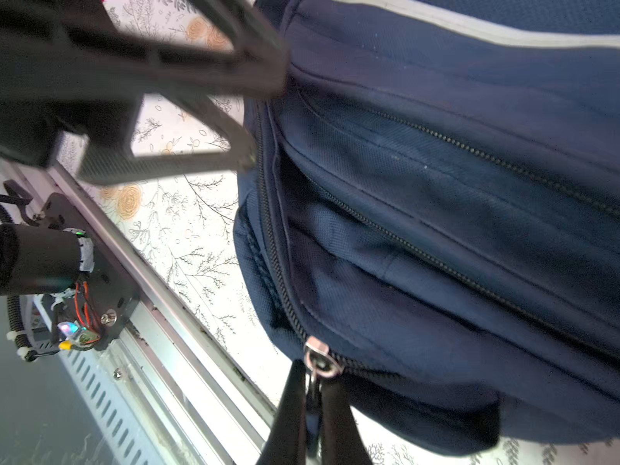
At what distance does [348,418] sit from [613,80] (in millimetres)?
129

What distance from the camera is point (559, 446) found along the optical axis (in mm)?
144

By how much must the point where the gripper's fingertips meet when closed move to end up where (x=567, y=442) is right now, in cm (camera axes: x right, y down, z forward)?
(11.6, 4.0, 2.2)

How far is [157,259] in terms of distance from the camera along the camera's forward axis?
0.27m

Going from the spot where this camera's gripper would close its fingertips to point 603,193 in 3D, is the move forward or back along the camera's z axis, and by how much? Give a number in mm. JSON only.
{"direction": "back", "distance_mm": 21}

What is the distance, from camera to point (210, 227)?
252mm

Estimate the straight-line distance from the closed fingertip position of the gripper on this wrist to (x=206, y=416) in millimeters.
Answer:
185

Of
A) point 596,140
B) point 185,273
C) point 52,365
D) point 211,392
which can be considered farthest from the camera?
point 52,365

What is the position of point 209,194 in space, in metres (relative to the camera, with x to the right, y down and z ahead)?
(-0.099, -0.036, 0.259)

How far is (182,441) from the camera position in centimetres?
22.9

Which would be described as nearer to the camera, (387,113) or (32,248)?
(387,113)

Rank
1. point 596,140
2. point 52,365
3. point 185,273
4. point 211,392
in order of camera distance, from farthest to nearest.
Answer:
1. point 52,365
2. point 185,273
3. point 211,392
4. point 596,140

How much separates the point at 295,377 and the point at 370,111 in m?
0.10

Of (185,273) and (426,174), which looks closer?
(426,174)

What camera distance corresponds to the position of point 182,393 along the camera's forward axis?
0.24 metres

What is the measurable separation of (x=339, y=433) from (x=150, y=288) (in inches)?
10.43

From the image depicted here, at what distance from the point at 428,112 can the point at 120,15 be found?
0.47m

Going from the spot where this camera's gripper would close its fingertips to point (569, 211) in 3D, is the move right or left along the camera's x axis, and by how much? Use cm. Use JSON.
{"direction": "right", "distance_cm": 8.2}

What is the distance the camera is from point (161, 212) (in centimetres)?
27.8

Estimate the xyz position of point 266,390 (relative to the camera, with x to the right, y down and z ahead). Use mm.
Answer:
(-34, 117, 211)

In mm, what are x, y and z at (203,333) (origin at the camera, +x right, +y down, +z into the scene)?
(-96, 85, 239)

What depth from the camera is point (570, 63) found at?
0.09m

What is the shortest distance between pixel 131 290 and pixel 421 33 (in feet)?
0.99

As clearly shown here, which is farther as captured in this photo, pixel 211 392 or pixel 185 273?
pixel 185 273

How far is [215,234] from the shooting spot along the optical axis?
0.25 metres

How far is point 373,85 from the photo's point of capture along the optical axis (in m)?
0.10

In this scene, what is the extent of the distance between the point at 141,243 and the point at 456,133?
11.94 inches
